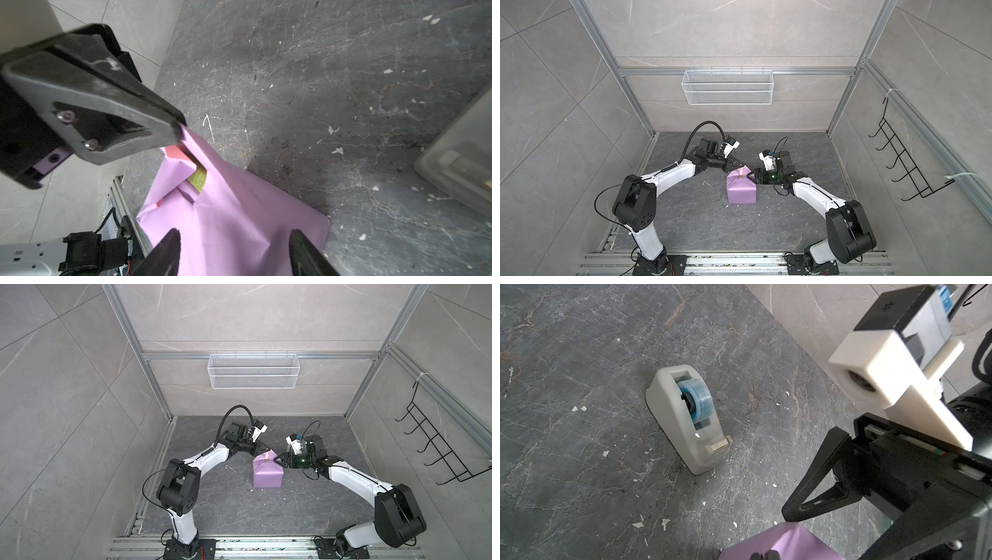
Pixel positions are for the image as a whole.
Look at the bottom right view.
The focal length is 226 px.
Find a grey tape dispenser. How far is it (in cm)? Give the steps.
Pixel: (687, 418)
Endpoints: (664, 432), (713, 401)
Size in pixels = sqrt((713 - 664)^2 + (432 - 401)^2) = 58 px
Real size ≈ 6.9 cm
Distance from the camera = focal length * real size / size in pixels = 226 * 6.9 / 58 = 26.9 cm
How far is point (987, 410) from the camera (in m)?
0.15
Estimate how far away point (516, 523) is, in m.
0.17
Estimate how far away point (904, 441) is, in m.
0.14
